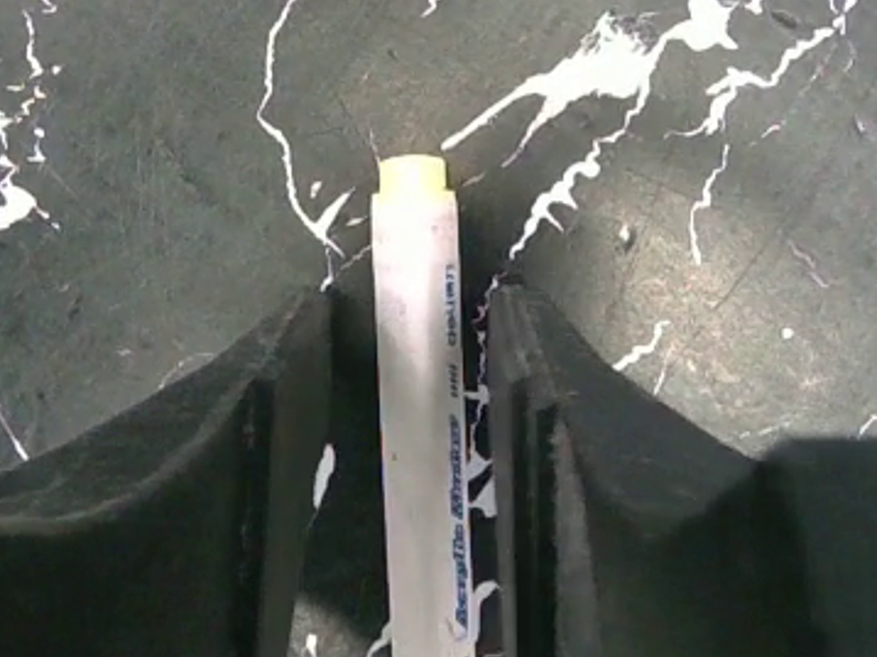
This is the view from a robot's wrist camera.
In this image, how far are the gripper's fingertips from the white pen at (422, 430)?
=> ~0.8 in
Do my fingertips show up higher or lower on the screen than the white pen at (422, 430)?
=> higher
